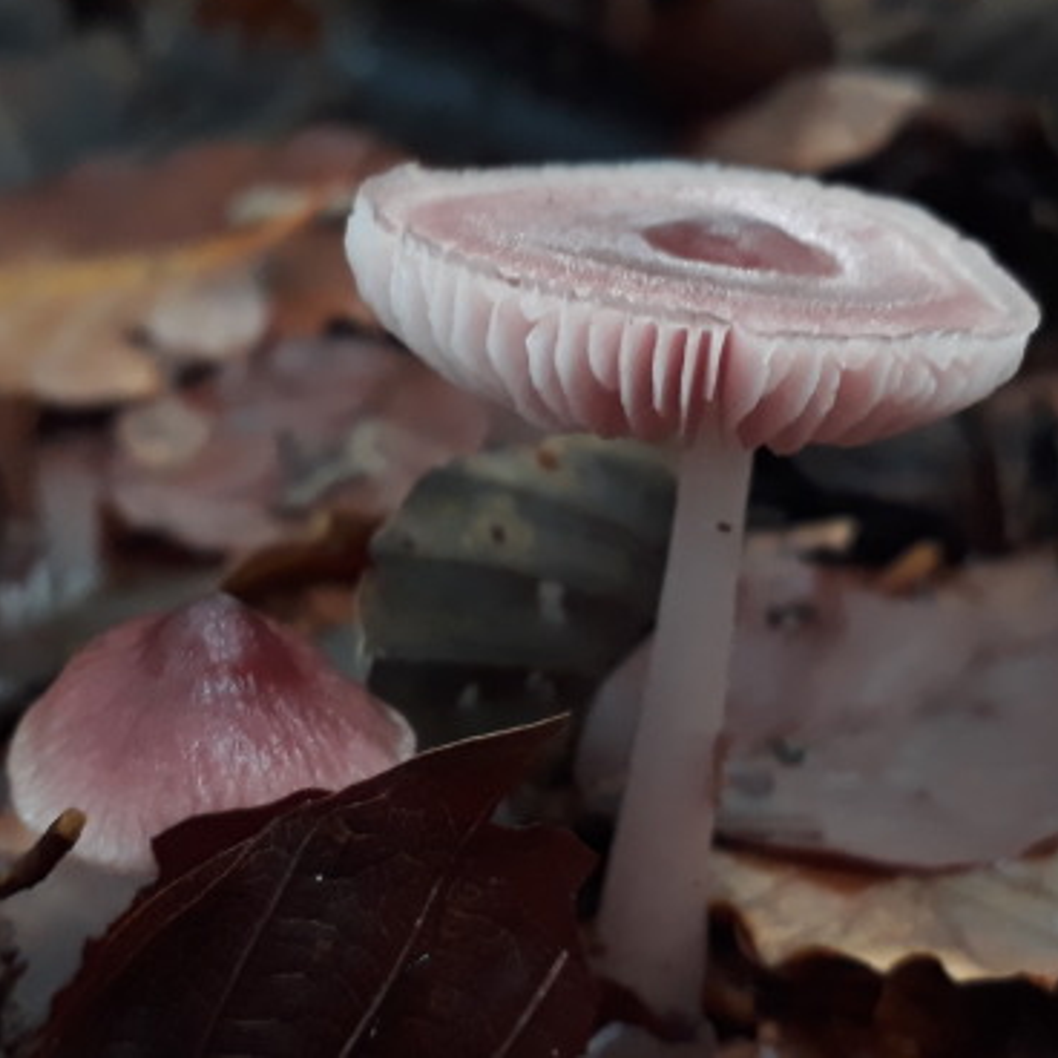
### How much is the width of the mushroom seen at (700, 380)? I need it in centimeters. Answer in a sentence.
The real width of the mushroom seen at (700, 380) is roughly 3.6 centimeters.

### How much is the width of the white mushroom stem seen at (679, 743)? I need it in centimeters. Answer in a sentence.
The real width of the white mushroom stem seen at (679, 743) is roughly 0.5 centimeters.

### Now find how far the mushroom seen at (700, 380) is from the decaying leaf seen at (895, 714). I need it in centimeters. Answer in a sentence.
Going straight from the decaying leaf seen at (895, 714) to the mushroom seen at (700, 380) covers 4.9 centimeters.

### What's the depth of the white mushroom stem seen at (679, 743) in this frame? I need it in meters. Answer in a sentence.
The range from the camera to the white mushroom stem seen at (679, 743) is 0.164 meters.

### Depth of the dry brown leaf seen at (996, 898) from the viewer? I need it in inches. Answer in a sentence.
From the viewpoint of this photo, the dry brown leaf seen at (996, 898) is 6.3 inches away.

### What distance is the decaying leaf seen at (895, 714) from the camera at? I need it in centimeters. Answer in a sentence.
The decaying leaf seen at (895, 714) has a depth from the camera of 18.4 centimeters.

